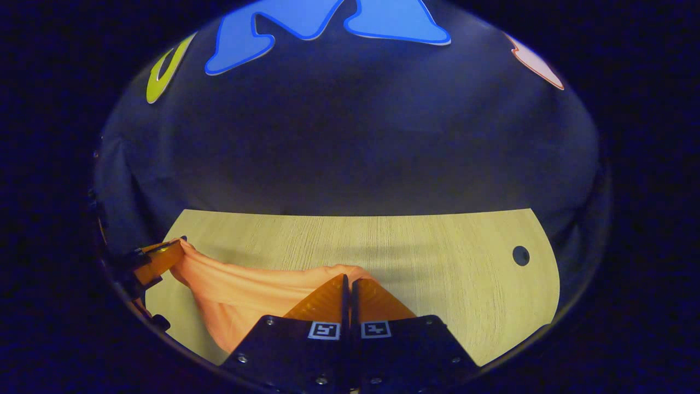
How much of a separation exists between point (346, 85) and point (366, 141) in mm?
98

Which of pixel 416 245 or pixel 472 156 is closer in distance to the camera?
pixel 472 156

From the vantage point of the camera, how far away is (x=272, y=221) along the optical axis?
37.4 centimetres

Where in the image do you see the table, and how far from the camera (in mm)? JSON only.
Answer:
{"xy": [437, 262], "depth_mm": 257}

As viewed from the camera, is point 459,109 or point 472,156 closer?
point 459,109

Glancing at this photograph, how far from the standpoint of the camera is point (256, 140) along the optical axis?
247 millimetres

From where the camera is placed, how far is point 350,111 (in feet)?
0.684

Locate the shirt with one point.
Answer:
(240, 290)

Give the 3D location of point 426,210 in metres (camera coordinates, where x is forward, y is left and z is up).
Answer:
(0.338, -0.156, -0.021)

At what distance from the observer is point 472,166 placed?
24.7 centimetres

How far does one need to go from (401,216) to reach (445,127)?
217 mm

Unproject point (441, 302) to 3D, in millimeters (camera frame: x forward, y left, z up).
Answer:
(198, -137, -175)

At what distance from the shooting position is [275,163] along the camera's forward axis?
283 millimetres

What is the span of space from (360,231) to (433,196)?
16.0 centimetres

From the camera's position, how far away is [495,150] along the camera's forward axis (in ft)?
0.699

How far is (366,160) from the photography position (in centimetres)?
26.7

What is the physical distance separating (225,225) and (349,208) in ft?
1.094

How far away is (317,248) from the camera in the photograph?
0.310 m

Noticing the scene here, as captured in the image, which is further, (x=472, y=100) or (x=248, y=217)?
(x=248, y=217)
